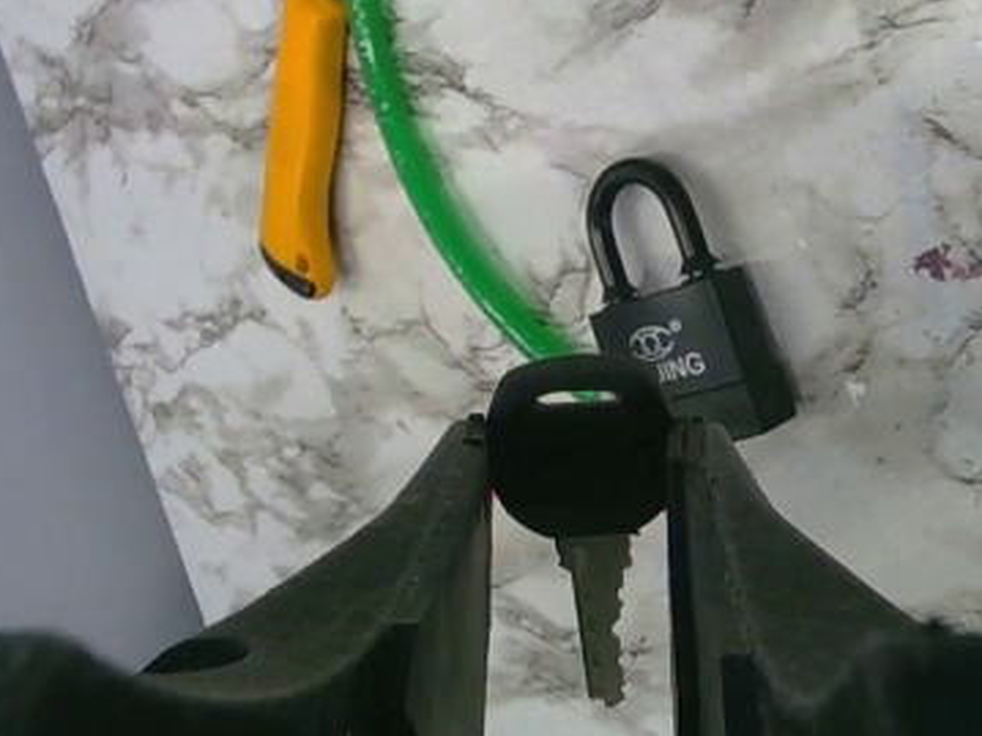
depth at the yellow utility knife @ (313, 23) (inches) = 15
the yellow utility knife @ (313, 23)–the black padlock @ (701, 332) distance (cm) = 19
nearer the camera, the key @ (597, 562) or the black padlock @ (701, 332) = key
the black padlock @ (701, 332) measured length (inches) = 4
